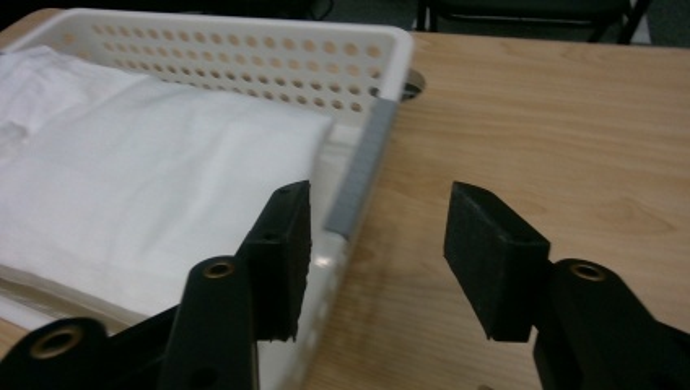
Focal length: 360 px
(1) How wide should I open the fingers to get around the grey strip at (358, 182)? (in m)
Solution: The grey strip at (358, 182): about 0.011 metres.
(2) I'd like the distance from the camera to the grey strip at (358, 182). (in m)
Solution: 0.149 metres from the camera.
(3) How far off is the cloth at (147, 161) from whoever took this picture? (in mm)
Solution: The cloth at (147, 161) sits about 193 millimetres away.
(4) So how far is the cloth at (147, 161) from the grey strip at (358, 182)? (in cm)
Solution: It's about 12.3 centimetres.
